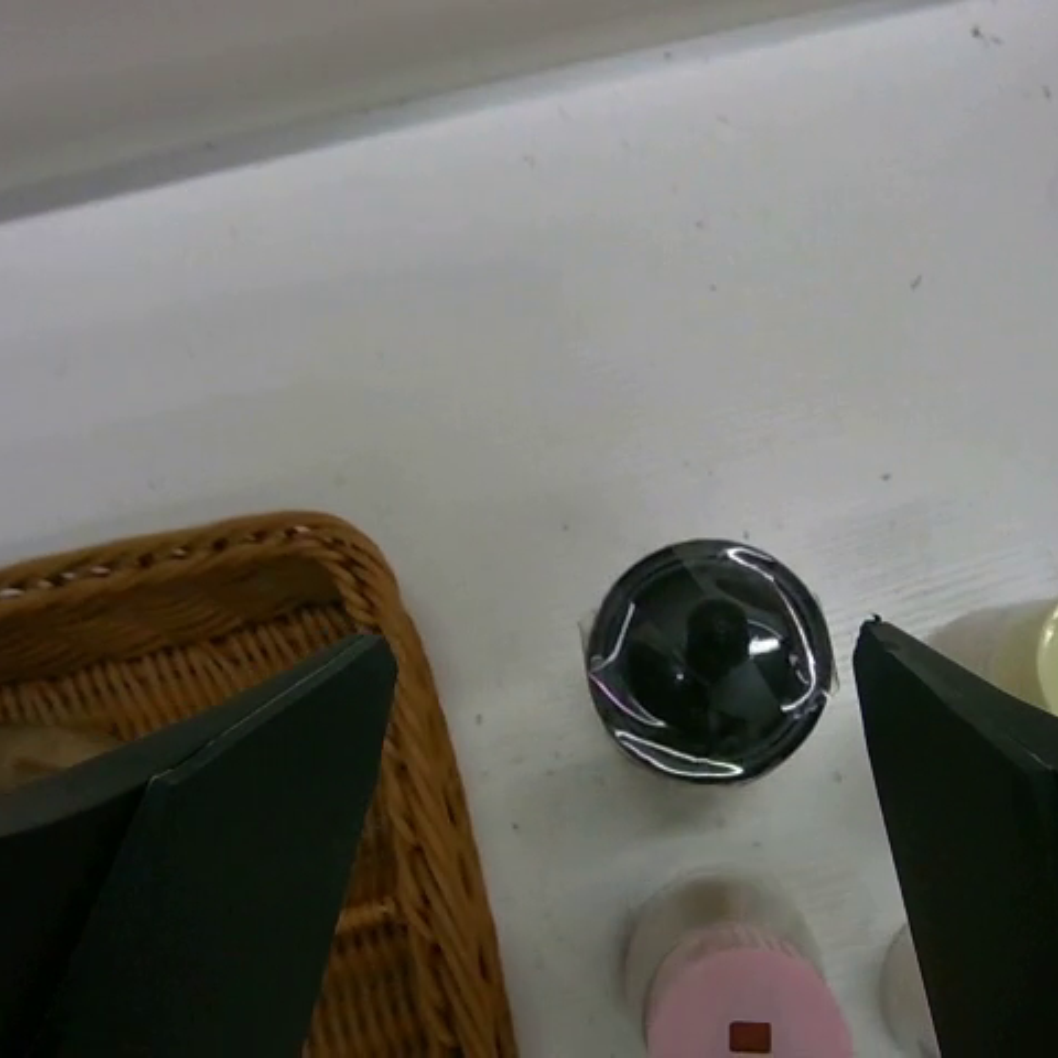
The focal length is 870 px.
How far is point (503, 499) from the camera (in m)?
0.343
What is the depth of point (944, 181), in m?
0.384
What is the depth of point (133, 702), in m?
0.313
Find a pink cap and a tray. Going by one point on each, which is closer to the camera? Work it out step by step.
Pink cap: at (737, 992), depth ~ 19.6 cm
Tray: at (124, 638), depth ~ 30.3 cm
Depths: 19.6 < 30.3
Closer: pink cap
